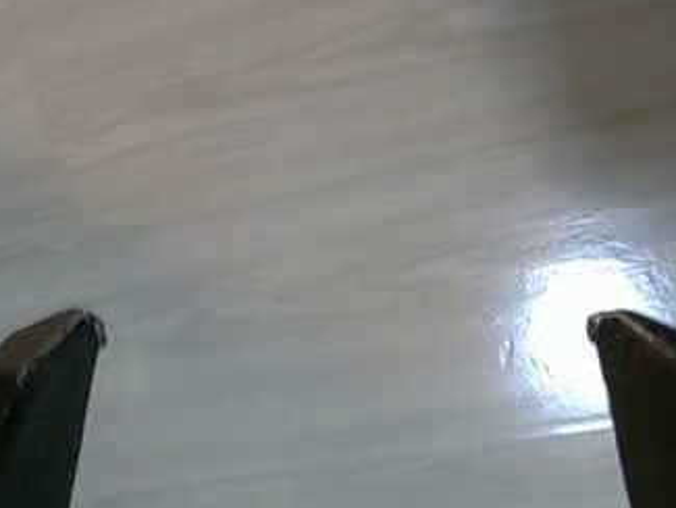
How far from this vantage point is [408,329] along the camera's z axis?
55.9 cm

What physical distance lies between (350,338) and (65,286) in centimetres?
20.3

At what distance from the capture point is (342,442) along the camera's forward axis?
0.586 meters

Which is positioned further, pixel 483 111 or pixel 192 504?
pixel 192 504

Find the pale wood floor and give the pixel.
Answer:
[304,82]

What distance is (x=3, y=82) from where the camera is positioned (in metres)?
0.559

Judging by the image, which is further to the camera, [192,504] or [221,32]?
[192,504]

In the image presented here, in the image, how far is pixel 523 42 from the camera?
0.505m

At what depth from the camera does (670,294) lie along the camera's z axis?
0.530 metres

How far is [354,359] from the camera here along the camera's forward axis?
22.43 inches

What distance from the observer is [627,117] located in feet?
1.662

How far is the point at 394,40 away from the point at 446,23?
3.3 centimetres

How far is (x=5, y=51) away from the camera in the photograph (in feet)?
1.816

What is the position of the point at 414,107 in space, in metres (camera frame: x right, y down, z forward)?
(0.047, -0.091, 0.523)

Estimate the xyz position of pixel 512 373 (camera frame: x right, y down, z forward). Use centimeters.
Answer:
(11.2, 7.6, 55.8)

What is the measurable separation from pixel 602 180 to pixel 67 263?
358 mm

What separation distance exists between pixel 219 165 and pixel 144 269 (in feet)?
0.299
